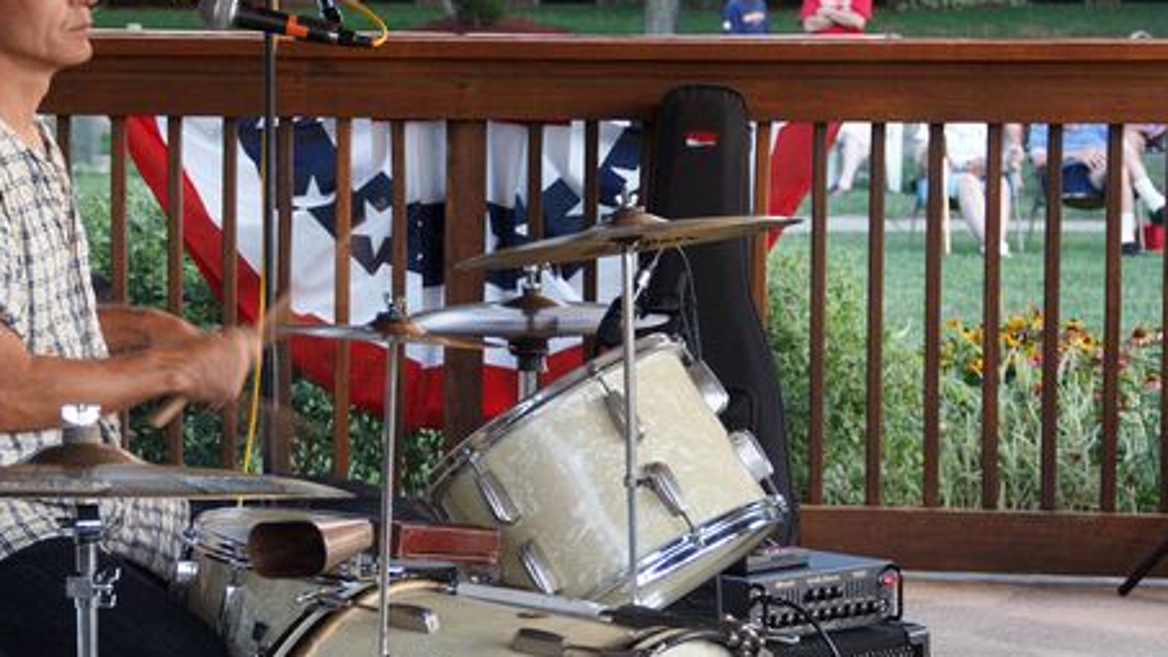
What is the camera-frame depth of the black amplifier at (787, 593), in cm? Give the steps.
Opposite edges: (670, 607), (903, 607)
Physical span across the view ≈ 39.3 cm
Span in the image = 903 − 670 = 233 px
Focal length ≈ 2530 px
Distance from the camera = focal length × physical span / span in the image = 2530 × 39.3 / 233 = 426.7 cm
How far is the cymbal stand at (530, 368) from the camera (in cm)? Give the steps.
Opposite edges: (521, 337), (532, 396)
Physical span across the view ≈ 11.2 cm
Span in the image = √((532 − 521)² + (396 − 337)²) = 60 px
Distance from the camera = focal length × physical span / span in the image = 2530 × 11.2 / 60 = 472.3 cm
